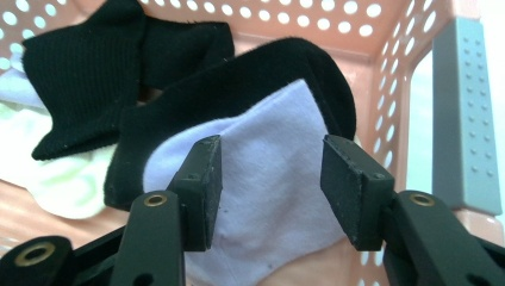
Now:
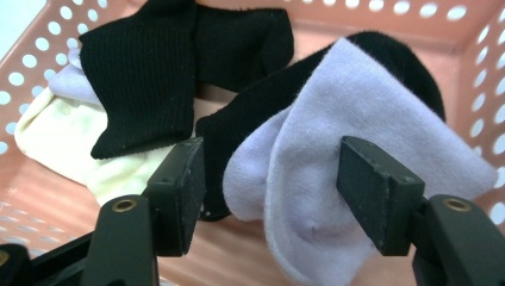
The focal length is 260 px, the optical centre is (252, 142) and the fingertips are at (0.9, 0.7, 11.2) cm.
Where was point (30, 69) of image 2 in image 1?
out of view
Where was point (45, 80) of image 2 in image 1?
out of view
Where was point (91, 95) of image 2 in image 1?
[34, 99]
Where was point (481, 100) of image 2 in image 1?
[382, 100]
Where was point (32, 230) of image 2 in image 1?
out of view
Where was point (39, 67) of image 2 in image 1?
out of view
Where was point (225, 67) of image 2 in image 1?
[170, 72]
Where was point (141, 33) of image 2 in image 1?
[87, 40]
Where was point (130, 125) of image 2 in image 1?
[74, 126]
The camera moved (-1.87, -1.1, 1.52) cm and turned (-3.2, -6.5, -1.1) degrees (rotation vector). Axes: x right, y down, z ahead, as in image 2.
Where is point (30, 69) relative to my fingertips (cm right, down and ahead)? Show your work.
In image 1: out of view, so can't triangulate
Depth ≈ 17.6 cm
Right of the camera ≈ -15.2 cm
Down from the camera ≈ -5.0 cm
Offset = (right, down, depth) − fingertips = (-15.2, -5.0, 17.6) − (0.9, 0.7, 11.2) = (-16.1, -5.7, 6.4) cm
If I closed now, would that point be between the fingertips? no
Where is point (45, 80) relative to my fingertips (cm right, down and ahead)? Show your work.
In image 1: out of view, so can't triangulate
Depth ≈ 18.6 cm
Right of the camera = (x − centre x) × depth ÷ focal length = (45 − 252) × 18.6 ÷ 260 = -14.8 cm
Down from the camera = (y − centre y) × depth ÷ focal length = (80 − 142) × 18.6 ÷ 260 = -4.4 cm
Offset = (right, down, depth) − fingertips = (-14.8, -4.4, 18.6) − (0.9, 0.7, 11.2) = (-15.7, -5.1, 7.4) cm
If I closed now, would that point be between the fingertips? no
